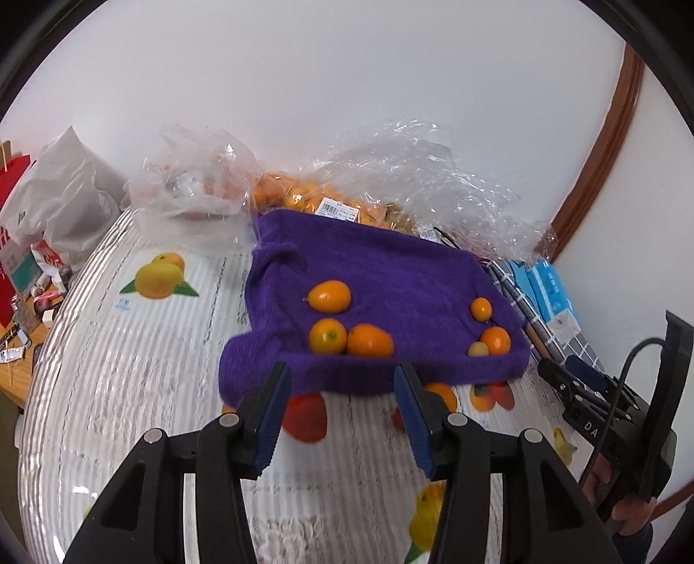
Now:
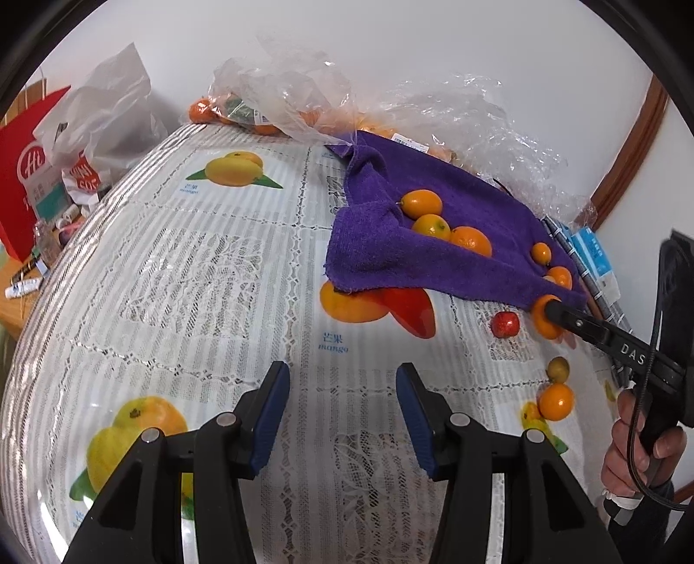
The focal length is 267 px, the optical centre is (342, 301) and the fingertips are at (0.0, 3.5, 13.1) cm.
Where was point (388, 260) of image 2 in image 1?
[271, 385]
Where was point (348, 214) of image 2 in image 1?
[231, 351]
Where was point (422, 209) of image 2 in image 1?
[327, 305]
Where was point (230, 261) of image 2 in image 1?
[155, 384]
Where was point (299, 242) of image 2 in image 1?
[208, 360]
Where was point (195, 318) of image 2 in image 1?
[134, 433]
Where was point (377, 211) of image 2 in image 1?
[257, 342]
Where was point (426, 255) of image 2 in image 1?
[308, 375]
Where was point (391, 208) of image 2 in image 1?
[274, 333]
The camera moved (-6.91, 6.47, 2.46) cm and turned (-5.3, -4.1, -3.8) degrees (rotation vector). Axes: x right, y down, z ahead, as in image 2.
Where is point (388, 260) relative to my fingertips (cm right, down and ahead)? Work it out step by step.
Same point in image 1: (271, 385)
Lens distortion: small
Corrected for the turn = (271, 385) rotated by (5.3, 4.1, 3.8) degrees = (288, 353)
Disparity in x = 288 - 388 = -100 px
Pixels from centre = 288 - 342 = -54 px
Depth = (focal length * move right - pixels from centre * move ahead) / disparity = (267 * (-6.91) - (-54) * 2.46) / (-100) = (-1844.97 - (-132.84)) / (-100) = -1712.13 / (-100) = 17.1 cm
Right of the camera = (x - centre x) * depth / focal length = (388 - 342) * 17.1 / 267 = 2.9 cm
Down from the camera = (y - centre y) * depth / focal length = (260 - 301) * 17.1 / 267 = -2.6 cm
Offset = (right, down, depth) - fingertips = (2.9, -2.6, 17.1) - (0.0, 3.5, 13.1) = (2.9, -6.1, 4.0) cm
Between the fingers? no
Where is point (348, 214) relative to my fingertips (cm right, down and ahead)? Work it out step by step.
Same point in image 1: (231, 351)
Lens distortion: small
Corrected for the turn = (231, 351) rotated by (5.3, 4.1, 3.8) degrees = (252, 318)
Disparity in y = 318 - 214 = 104 px
Pixels from centre = 318 - 301 = 17 px
Depth = (focal length * move down - pixels from centre * move ahead) / disparity = (267 * 6.47 - 17 * 2.46) / 104 = (1727.49 - 41.82) / 104 = 1685.67 / 104 = 16.2 cm
Right of the camera ≈ 0.4 cm
Down from the camera ≈ -5.5 cm
Offset = (right, down, depth) - fingertips = (0.4, -5.5, 16.2) - (0.0, 3.5, 13.1) = (0.4, -9.0, 3.1) cm
Between the fingers? no
